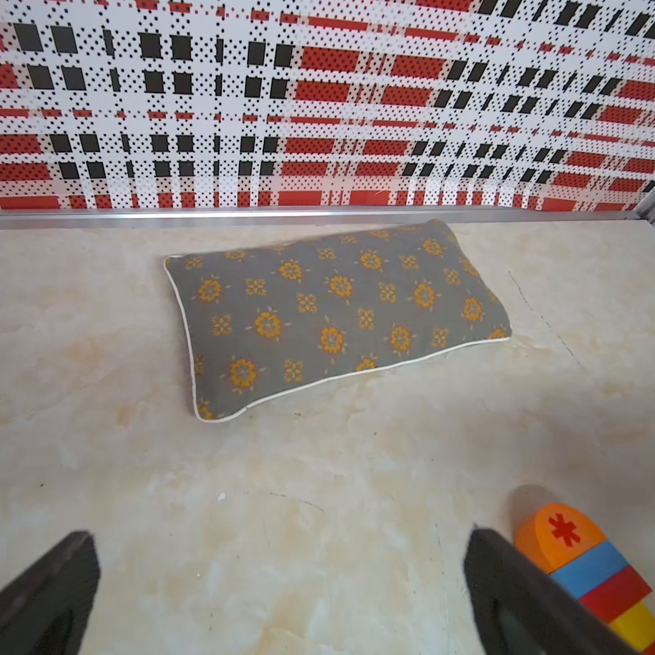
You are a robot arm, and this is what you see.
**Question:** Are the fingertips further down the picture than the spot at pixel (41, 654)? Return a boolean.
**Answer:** False.

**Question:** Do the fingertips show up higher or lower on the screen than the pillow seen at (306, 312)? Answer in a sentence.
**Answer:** The fingertips are lower in the shot.

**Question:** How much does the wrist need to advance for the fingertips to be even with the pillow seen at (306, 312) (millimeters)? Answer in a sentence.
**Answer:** The approach-axis offset between the TCP and the pillow seen at (306, 312) is 275 millimeters.

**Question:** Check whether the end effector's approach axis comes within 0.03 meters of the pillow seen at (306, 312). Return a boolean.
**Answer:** False

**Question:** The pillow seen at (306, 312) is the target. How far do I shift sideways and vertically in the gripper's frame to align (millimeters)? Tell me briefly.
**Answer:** Go 25 millimeters right and 64 millimeters down.

